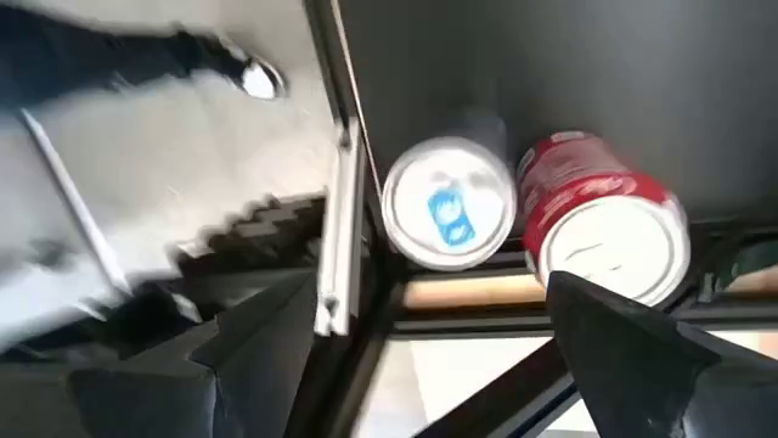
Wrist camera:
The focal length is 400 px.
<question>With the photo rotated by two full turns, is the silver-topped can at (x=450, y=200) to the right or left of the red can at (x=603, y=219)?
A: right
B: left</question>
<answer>B: left</answer>
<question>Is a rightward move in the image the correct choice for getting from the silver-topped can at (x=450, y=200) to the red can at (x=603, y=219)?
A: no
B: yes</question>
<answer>B: yes</answer>
